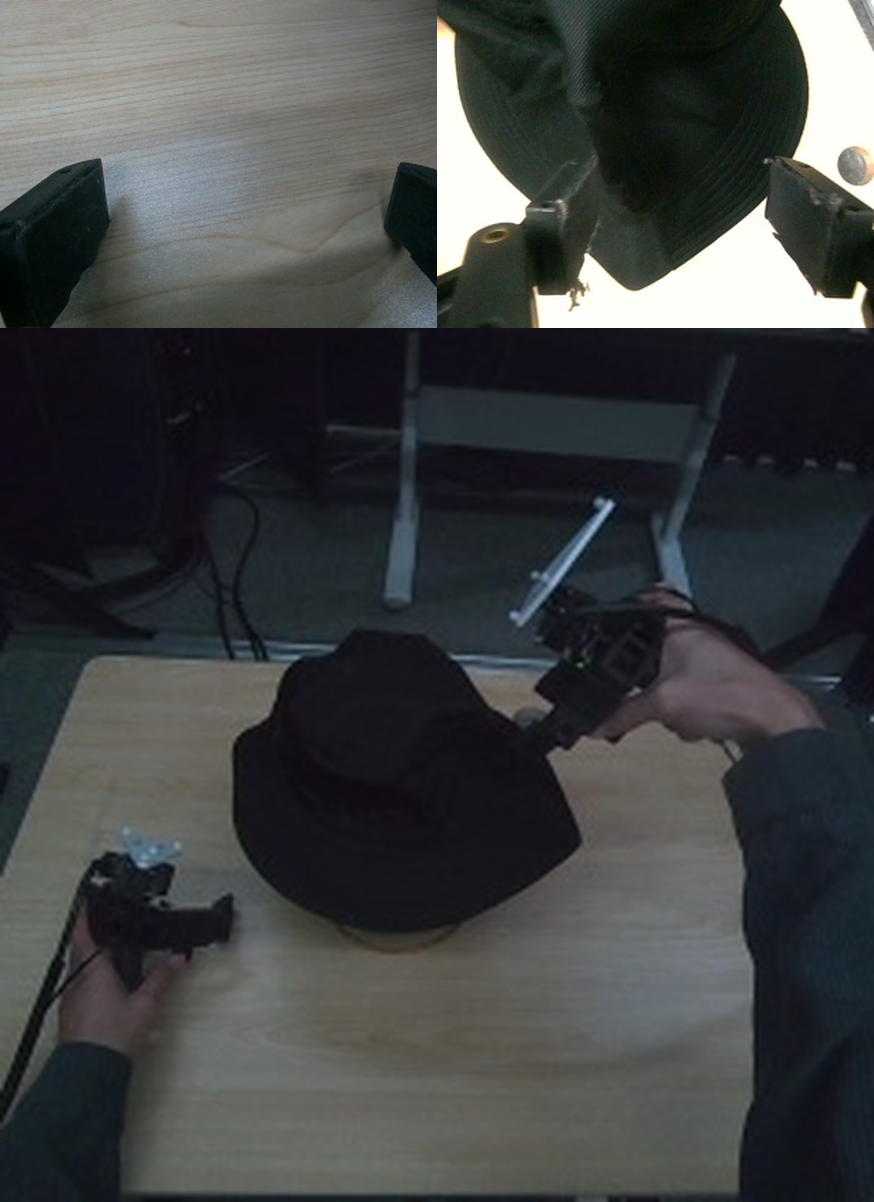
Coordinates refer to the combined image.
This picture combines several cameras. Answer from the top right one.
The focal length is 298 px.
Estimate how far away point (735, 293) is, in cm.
34.7
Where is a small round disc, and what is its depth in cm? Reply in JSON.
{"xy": [856, 164], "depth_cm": 35.9}
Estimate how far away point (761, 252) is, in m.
0.352
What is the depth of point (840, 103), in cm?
36.5
